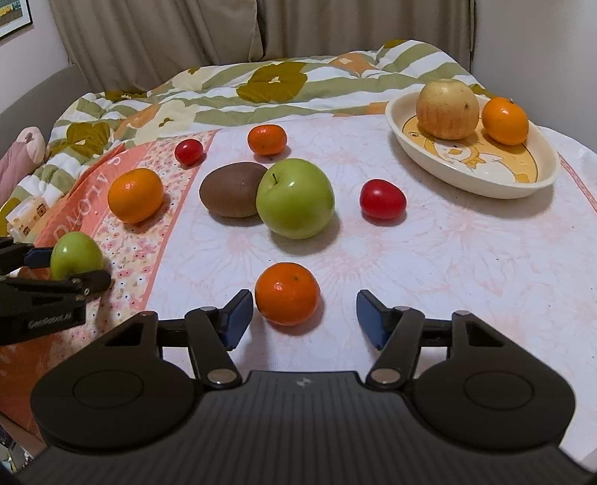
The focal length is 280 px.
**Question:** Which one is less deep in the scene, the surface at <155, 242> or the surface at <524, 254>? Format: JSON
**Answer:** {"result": "surface at <524, 254>"}

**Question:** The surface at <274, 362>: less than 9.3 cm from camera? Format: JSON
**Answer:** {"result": false}

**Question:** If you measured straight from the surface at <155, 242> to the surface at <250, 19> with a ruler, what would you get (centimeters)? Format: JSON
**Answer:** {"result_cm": 109.1}

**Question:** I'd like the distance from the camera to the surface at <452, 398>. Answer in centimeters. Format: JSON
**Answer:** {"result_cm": 4.5}

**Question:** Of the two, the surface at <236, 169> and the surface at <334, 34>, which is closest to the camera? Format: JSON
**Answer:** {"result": "surface at <236, 169>"}

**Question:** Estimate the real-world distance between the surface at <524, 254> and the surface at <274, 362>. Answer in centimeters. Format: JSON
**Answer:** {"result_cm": 19.8}

